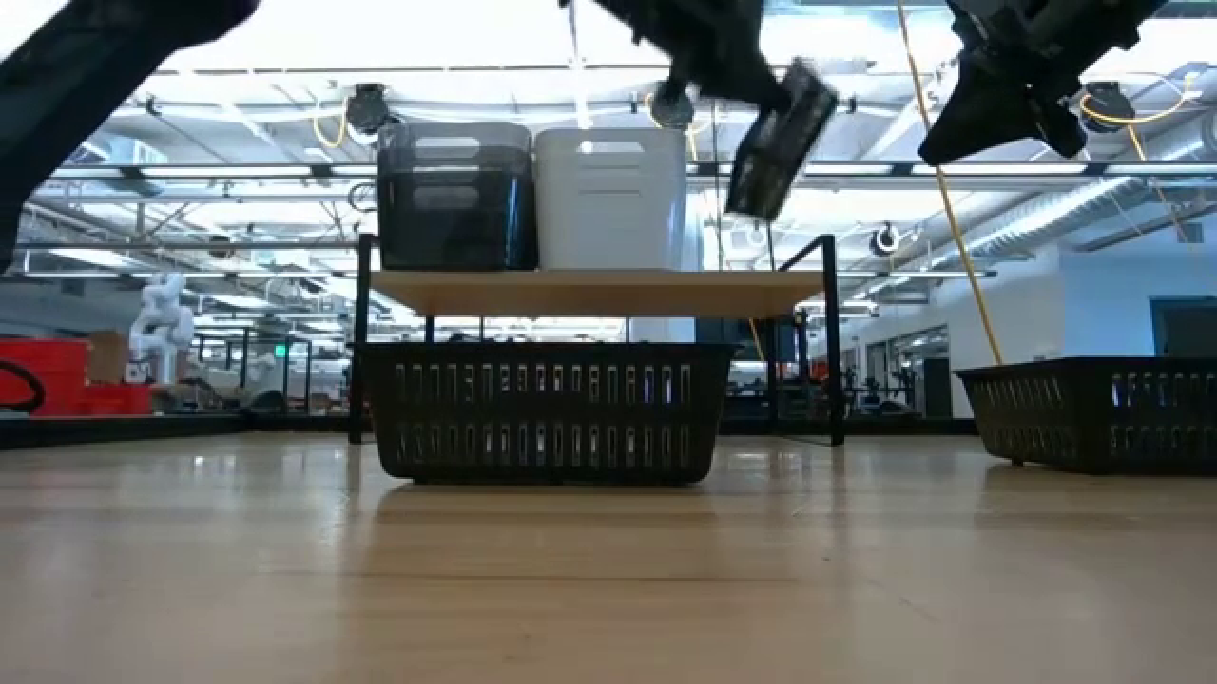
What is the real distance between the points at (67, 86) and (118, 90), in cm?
3.5
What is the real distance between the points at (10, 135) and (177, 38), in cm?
12.1
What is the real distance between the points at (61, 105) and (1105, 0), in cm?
68.7
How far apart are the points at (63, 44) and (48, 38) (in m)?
0.009
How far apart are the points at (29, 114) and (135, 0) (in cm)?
9.7
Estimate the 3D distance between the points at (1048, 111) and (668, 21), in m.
0.31
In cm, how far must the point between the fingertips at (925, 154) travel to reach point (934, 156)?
0.7
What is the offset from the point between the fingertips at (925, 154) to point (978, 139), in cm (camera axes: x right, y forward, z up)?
3.1, -2.2, 0.5
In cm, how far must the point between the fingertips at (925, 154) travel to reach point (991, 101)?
6.1
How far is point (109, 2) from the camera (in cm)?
40.0
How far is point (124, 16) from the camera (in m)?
0.40
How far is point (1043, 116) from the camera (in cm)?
50.3
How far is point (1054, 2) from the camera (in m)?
0.44
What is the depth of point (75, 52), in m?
0.39
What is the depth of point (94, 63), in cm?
39.4
